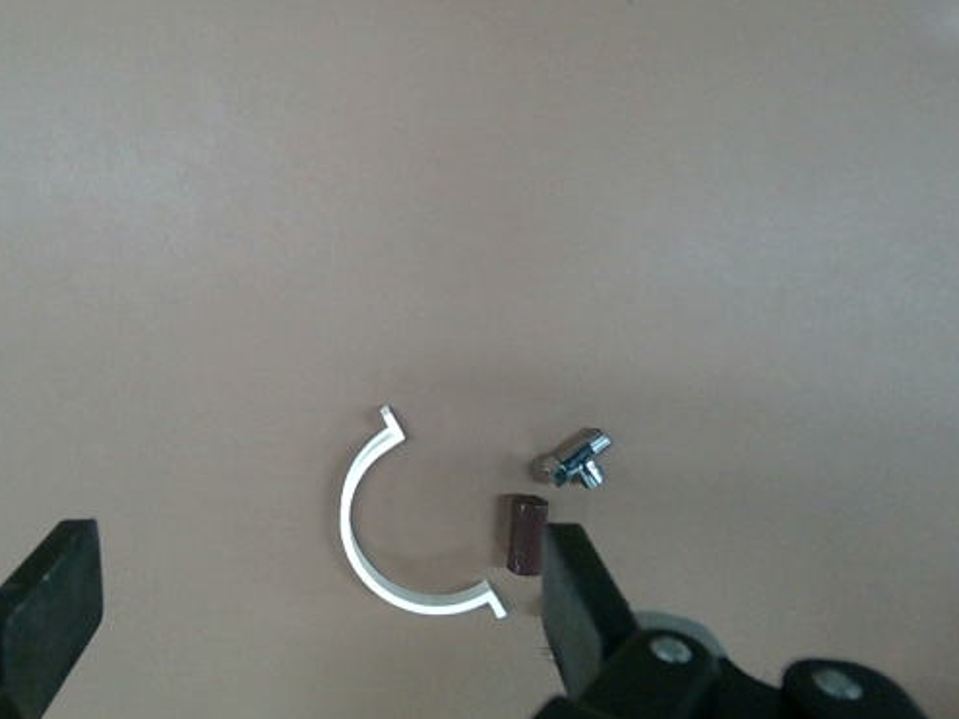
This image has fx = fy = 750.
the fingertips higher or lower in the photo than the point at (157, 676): higher
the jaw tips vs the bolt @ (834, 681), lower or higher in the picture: higher
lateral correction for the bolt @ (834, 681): right
